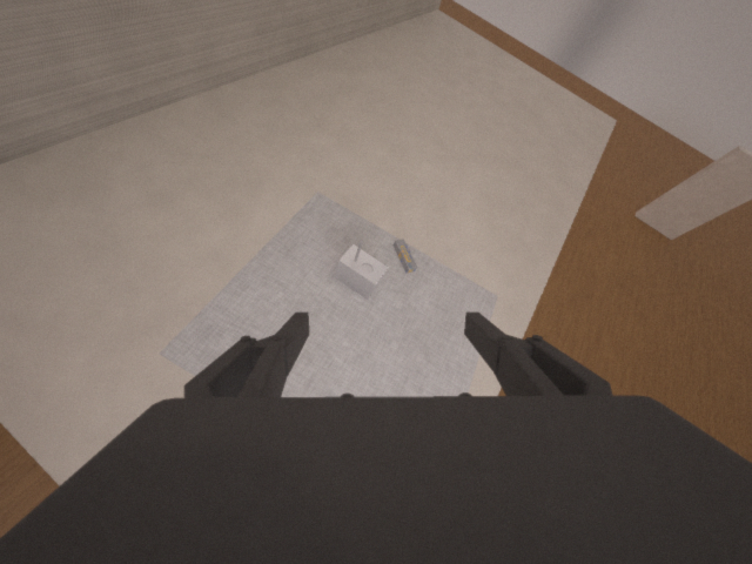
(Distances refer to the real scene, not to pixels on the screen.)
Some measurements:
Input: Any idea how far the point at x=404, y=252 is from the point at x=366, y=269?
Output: 4.1 in.
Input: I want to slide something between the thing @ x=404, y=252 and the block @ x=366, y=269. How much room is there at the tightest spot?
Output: 2.1 in.
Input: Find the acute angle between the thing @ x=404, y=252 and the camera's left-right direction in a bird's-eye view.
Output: 69 deg.
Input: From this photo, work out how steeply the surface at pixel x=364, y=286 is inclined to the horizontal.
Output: 89 deg.
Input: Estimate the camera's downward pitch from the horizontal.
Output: 60 deg.
